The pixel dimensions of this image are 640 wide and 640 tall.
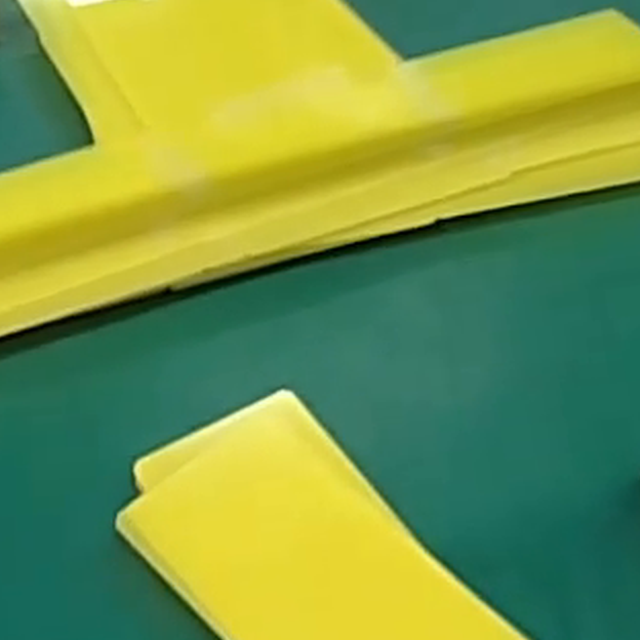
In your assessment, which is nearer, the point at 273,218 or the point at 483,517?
the point at 483,517

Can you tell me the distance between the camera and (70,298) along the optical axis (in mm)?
488

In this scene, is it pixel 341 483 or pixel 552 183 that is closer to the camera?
pixel 341 483

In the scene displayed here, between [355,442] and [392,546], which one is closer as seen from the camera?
[392,546]

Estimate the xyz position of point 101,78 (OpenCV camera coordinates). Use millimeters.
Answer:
(-115, -126, 589)

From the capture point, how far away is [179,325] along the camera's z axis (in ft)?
1.611

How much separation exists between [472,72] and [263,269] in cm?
16.9

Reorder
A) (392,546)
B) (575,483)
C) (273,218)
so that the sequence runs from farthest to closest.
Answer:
(273,218)
(575,483)
(392,546)

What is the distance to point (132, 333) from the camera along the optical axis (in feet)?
1.595

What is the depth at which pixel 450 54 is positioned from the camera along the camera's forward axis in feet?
1.972

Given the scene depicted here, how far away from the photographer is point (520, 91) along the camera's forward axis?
0.579 meters

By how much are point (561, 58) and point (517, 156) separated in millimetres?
85

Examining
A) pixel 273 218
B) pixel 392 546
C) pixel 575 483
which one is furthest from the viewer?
pixel 273 218

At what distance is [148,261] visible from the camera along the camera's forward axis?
503mm

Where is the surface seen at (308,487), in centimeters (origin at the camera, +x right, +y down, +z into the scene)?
(-0.5, 5.7, 41.7)

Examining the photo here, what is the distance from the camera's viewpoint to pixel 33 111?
662mm

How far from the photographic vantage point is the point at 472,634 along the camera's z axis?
382 mm

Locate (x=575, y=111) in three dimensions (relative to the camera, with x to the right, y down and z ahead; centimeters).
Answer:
(12.5, -10.3, 56.9)

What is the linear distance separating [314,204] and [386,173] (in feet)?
0.124

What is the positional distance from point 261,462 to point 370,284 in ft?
0.404

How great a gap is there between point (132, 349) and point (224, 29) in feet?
0.741

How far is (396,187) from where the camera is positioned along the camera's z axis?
0.529 m

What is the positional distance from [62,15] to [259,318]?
239mm
